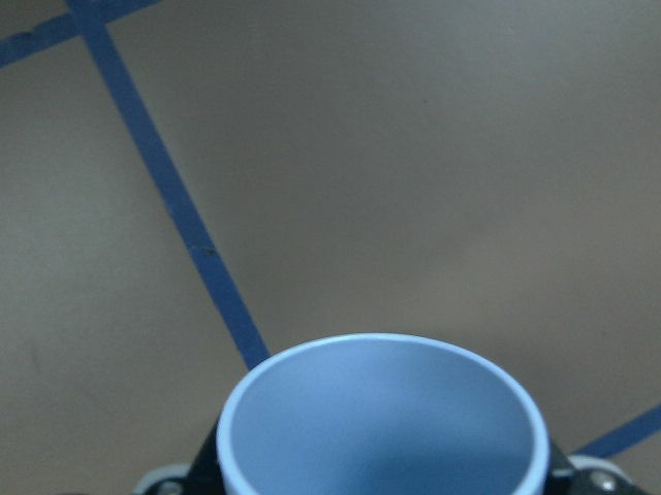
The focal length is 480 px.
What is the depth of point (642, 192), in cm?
20.2
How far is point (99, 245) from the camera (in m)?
0.182
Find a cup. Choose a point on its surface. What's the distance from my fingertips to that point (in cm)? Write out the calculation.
Where the fingertips would meet: at (368, 421), depth: about 16.0 cm
Cup: at (358, 413), depth: about 15.9 cm
Ahead = object depth - fingertip depth = 15.9 - 16.0 = -0.1 cm
Right of the fingertips: about -0.3 cm
Down from the fingertips: about -0.3 cm
Straight-line distance = sqrt(ahead^2 + right^2 + down^2) = sqrt((-0.1)^2 + (-0.3)^2 + (-0.3)^2) = 0.4 cm
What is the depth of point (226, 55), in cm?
18.9
